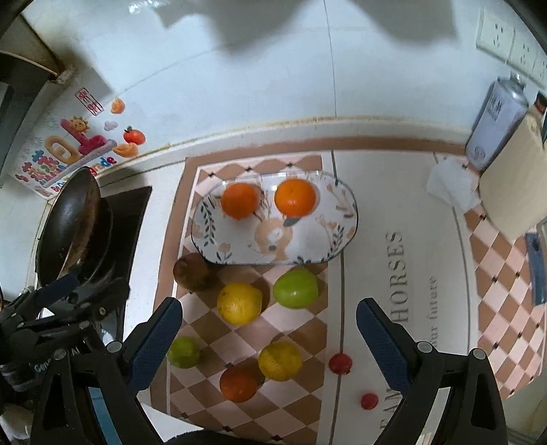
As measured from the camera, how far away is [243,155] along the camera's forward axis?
456 millimetres

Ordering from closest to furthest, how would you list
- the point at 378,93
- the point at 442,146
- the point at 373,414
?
1. the point at 373,414
2. the point at 378,93
3. the point at 442,146

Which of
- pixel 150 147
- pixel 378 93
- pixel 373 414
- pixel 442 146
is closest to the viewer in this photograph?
pixel 373 414

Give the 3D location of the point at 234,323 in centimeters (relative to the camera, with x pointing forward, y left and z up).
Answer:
(27.6, 5.3, -13.5)

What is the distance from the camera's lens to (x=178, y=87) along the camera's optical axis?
0.323 meters

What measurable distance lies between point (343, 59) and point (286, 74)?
9.7cm

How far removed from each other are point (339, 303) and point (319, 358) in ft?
0.277

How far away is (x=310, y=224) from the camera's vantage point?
1.151 feet

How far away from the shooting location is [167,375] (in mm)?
295

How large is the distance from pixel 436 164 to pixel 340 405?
45.6 centimetres

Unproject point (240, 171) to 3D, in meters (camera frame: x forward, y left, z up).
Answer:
(0.439, 0.065, 0.103)

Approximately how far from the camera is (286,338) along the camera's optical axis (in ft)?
0.958

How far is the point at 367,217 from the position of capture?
34.1 centimetres

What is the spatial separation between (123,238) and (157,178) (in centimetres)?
17.2

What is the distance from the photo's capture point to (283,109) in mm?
384

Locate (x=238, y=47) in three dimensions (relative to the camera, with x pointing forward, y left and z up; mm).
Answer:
(261, 51, 268)

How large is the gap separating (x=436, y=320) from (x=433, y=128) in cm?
36.8

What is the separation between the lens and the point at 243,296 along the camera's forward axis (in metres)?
0.279

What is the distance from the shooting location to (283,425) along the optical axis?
0.229m

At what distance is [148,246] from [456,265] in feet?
1.927

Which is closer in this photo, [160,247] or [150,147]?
[160,247]

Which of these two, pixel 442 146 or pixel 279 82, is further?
pixel 442 146

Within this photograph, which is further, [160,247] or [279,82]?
[160,247]
